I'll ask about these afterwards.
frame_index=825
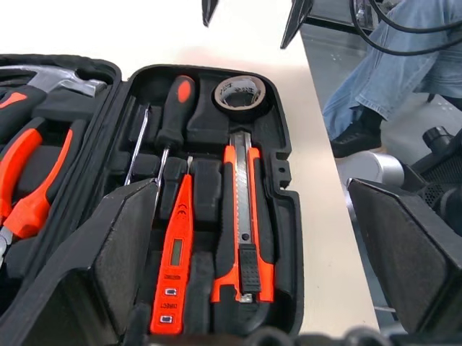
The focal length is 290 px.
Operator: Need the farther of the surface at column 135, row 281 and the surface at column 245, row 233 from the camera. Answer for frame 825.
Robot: The surface at column 245, row 233 is deeper.
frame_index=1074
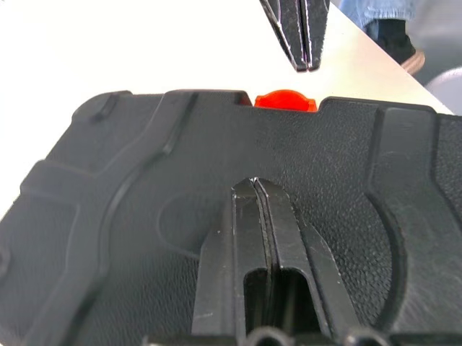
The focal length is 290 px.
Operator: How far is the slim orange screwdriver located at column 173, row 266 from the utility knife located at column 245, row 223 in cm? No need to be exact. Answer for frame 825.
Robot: I get 5 cm.
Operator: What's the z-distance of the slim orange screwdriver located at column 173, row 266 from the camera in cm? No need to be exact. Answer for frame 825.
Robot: Roughly 17 cm from the viewpoint.
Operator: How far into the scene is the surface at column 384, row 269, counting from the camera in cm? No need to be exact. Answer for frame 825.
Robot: About 8 cm.
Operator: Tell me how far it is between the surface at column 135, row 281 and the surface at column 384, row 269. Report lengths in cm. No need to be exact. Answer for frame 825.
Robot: I'd say 7 cm.
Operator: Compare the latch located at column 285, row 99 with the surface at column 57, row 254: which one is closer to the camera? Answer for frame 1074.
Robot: Looks like the surface at column 57, row 254.
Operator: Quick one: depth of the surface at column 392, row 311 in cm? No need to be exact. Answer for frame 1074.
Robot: 9 cm, roughly.
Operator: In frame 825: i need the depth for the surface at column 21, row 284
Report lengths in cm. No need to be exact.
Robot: Roughly 16 cm.
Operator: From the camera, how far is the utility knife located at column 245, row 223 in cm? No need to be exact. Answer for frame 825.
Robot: 19 cm, roughly.
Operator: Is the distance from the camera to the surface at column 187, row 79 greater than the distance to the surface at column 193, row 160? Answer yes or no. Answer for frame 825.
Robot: Yes
